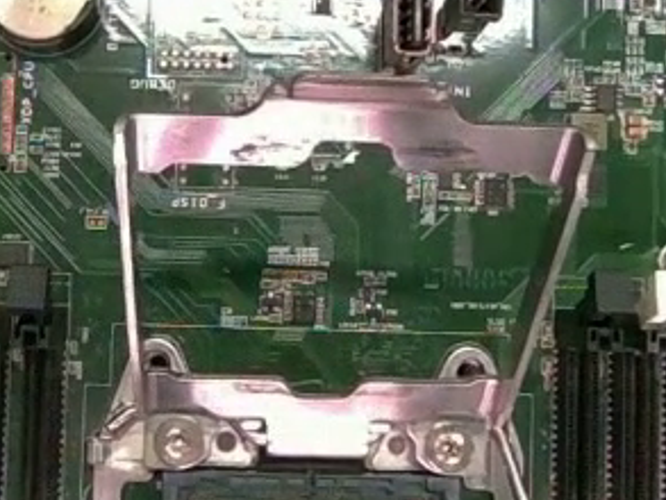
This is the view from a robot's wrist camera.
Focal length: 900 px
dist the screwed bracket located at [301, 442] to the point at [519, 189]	0.061 m
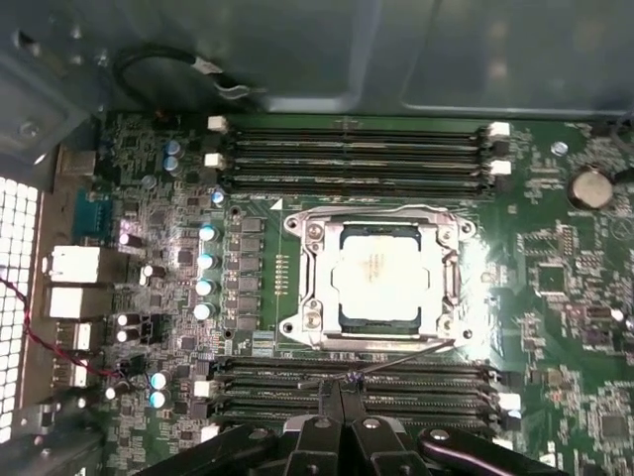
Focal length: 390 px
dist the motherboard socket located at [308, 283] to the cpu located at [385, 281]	0.041 m
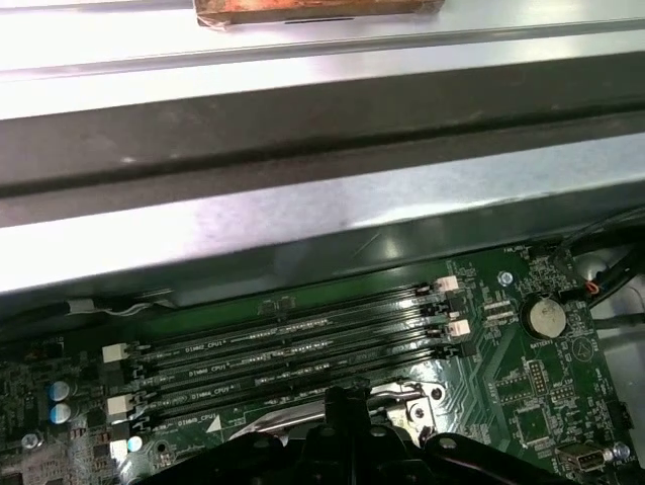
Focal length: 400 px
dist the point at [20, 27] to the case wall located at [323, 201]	0.267 m
